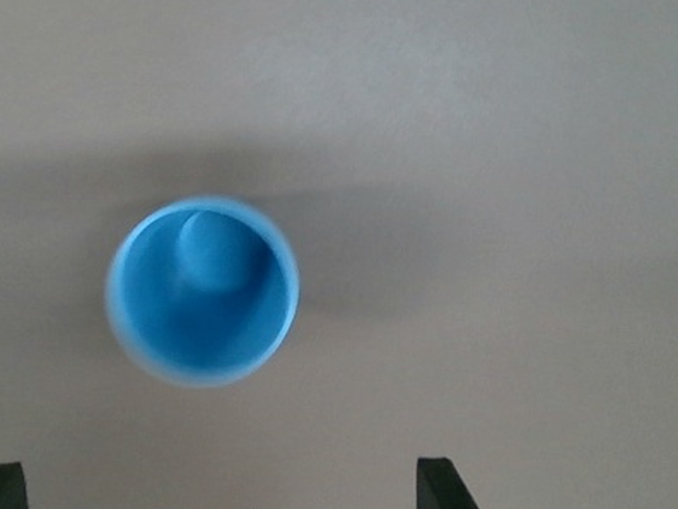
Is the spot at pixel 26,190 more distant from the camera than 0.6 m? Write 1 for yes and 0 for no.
0
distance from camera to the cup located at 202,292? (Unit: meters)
Around 0.391 m
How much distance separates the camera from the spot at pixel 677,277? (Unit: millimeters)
Around 418 mm
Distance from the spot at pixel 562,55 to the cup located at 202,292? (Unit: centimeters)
Around 24.8 cm
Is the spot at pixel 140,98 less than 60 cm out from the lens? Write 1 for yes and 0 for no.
1
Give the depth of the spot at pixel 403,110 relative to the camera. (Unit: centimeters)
Around 38.2 cm
